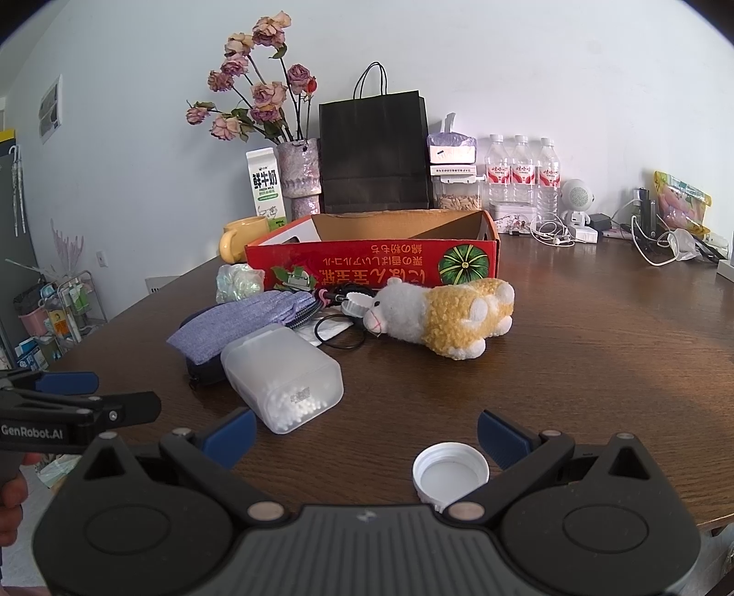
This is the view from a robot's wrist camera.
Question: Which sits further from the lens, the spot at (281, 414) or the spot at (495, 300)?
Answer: the spot at (495, 300)

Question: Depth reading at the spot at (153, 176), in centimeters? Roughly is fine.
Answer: around 104 centimeters

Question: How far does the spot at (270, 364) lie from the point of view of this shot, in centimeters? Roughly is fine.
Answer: around 23 centimeters

